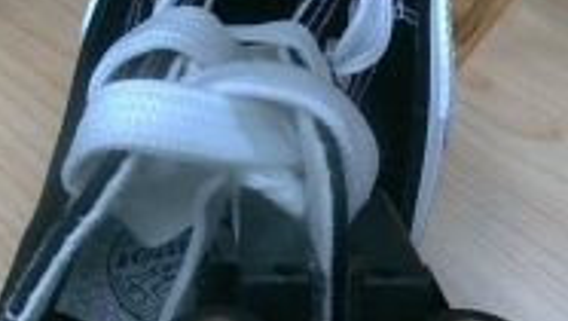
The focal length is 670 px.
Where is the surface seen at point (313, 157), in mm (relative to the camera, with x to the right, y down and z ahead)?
(4, 0, 94)

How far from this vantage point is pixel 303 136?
0.095 metres

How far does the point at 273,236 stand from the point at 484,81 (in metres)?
0.205

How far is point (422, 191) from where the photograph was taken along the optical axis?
143mm

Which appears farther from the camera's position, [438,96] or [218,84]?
[438,96]

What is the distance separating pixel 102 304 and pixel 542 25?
0.764 feet

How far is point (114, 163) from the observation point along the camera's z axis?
3.76 inches

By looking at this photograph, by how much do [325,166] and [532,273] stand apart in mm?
181

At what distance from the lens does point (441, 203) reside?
253 millimetres

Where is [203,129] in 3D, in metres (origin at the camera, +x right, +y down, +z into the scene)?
(-0.012, -0.004, 0.093)

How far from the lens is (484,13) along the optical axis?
0.275 m

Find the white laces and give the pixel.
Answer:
(233,93)

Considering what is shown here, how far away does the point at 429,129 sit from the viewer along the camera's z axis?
0.467ft

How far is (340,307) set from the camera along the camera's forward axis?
83 millimetres

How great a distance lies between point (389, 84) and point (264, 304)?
7.5 cm

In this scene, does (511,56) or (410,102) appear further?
(511,56)

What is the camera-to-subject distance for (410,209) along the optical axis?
0.139 m
